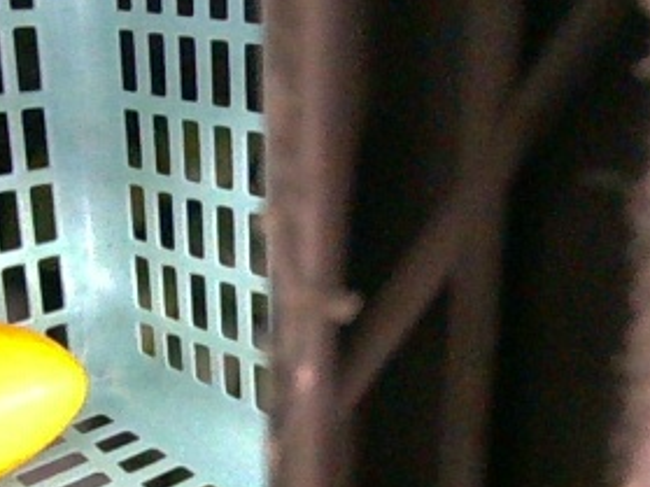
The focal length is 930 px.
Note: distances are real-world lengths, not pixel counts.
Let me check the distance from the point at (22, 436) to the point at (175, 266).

It's about 77mm.

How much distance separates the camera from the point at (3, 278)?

334mm, roughly.

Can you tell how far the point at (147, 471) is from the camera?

The camera is 321mm from the point at (147, 471).

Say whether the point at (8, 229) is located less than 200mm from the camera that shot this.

no

